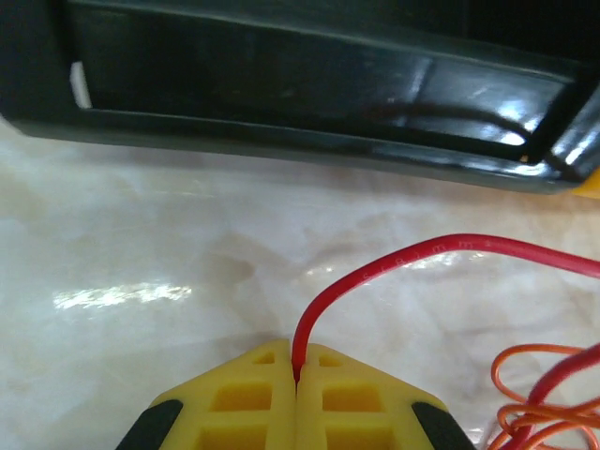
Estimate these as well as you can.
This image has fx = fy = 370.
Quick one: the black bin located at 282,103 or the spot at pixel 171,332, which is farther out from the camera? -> the spot at pixel 171,332
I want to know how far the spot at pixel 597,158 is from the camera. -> ~7.6 cm
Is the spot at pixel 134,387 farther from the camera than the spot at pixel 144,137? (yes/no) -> yes
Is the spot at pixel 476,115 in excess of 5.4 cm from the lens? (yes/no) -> yes
